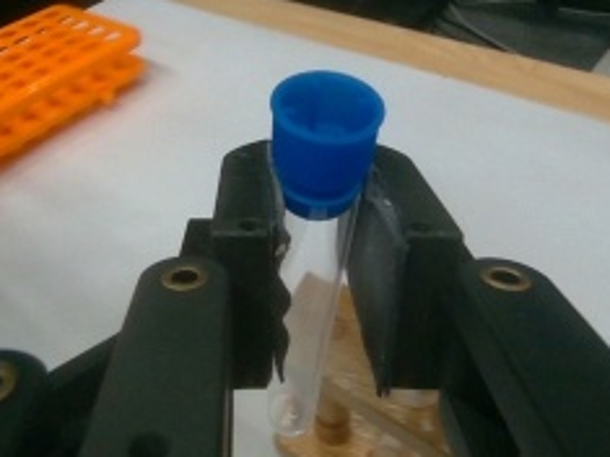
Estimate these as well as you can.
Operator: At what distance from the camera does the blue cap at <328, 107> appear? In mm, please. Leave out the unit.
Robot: 72
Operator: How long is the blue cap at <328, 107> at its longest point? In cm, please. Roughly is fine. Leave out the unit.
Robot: 2
